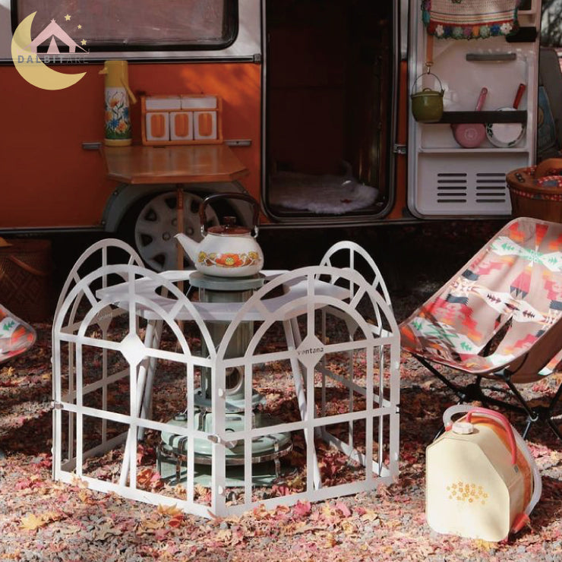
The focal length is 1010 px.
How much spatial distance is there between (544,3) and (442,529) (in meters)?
10.9

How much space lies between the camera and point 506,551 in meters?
3.28

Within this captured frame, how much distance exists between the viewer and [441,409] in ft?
15.2

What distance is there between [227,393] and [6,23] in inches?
121

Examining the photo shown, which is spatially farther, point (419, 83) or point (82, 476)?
point (419, 83)

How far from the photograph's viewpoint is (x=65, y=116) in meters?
6.00

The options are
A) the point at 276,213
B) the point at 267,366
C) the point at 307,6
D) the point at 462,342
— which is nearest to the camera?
the point at 462,342

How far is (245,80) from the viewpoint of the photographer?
6094 mm

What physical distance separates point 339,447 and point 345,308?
837 millimetres

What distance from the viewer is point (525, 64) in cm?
618

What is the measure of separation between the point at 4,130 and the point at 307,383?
325 centimetres

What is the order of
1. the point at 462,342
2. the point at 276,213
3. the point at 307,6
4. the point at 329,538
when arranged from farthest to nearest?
the point at 307,6, the point at 276,213, the point at 462,342, the point at 329,538

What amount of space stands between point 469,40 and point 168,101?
1.87m

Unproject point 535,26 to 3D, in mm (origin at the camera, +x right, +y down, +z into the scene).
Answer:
(1540, -1540, 6117)

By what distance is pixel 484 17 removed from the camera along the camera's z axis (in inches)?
235

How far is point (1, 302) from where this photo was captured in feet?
19.6

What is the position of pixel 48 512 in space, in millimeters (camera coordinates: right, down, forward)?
(-808, 805, 3514)

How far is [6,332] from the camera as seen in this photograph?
4.10 m

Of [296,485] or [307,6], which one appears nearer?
[296,485]

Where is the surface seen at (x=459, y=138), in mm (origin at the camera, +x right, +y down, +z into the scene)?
(1097, -877, 6215)

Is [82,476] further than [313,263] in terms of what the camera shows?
No

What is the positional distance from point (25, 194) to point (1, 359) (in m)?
2.34

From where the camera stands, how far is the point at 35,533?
339cm
